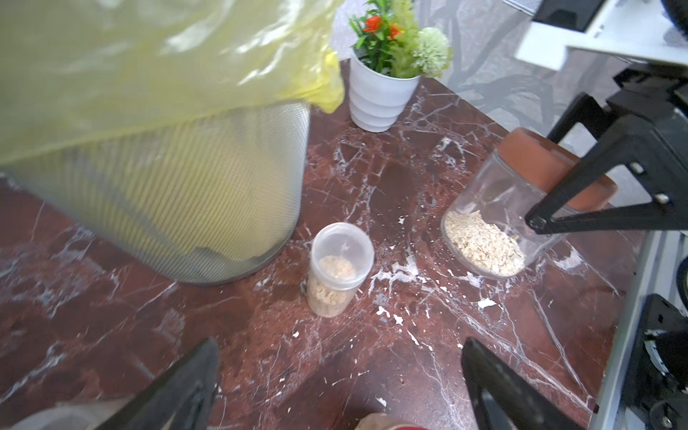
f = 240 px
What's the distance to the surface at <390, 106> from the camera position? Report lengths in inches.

It's 16.7in away.

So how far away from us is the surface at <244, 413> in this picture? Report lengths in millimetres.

About 234mm from the camera.

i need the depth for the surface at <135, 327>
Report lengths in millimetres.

About 256mm.

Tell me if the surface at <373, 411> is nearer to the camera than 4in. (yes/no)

no

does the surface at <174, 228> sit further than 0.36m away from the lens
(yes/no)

no

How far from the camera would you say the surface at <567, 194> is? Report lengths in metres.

It's 0.165m away.

